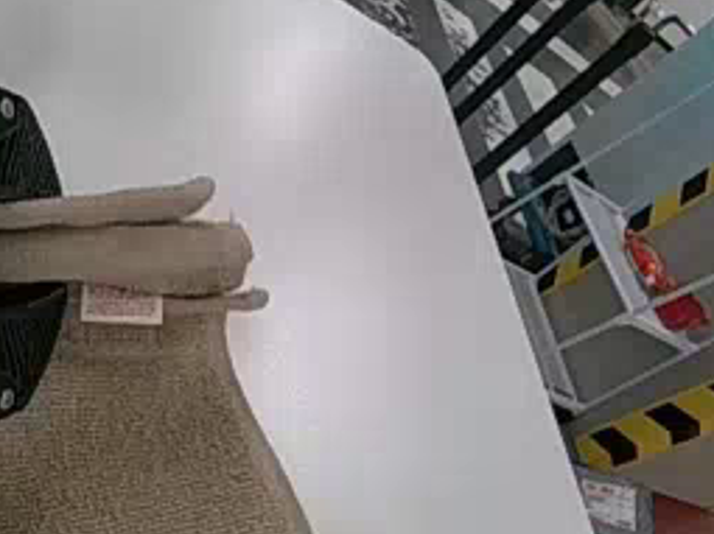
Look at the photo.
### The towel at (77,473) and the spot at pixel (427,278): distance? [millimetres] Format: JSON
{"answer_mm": 289}

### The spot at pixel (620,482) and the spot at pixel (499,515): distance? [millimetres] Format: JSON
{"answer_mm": 1665}

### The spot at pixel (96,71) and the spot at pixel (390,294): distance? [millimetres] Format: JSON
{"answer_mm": 232}

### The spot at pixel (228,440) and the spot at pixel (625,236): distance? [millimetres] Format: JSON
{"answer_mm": 1882}

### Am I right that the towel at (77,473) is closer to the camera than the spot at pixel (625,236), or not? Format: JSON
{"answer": true}

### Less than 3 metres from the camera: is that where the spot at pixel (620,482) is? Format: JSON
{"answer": true}

